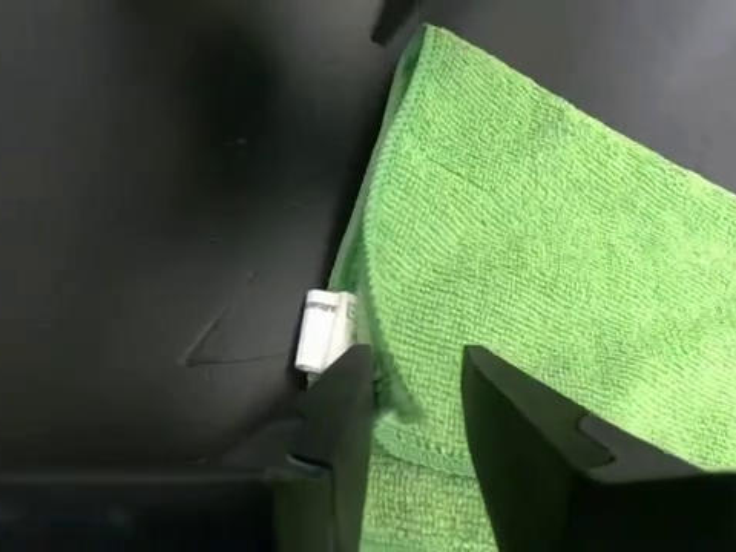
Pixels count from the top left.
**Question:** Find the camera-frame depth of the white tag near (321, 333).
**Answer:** 0.126 m

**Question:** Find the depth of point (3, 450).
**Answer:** 0.100 m

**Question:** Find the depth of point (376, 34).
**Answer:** 0.175 m

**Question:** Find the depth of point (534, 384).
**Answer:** 0.085 m

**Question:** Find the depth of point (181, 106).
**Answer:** 0.139 m

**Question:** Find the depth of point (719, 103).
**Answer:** 0.249 m

